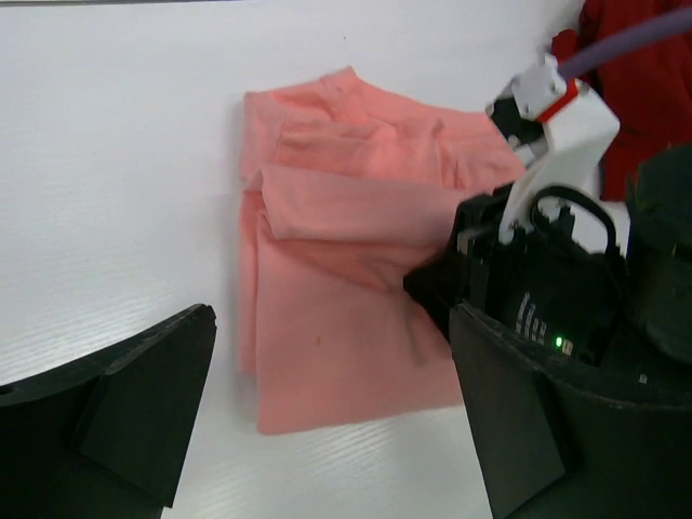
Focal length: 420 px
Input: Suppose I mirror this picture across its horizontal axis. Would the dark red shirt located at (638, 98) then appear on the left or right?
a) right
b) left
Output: a
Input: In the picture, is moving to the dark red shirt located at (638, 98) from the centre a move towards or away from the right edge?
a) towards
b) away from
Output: a
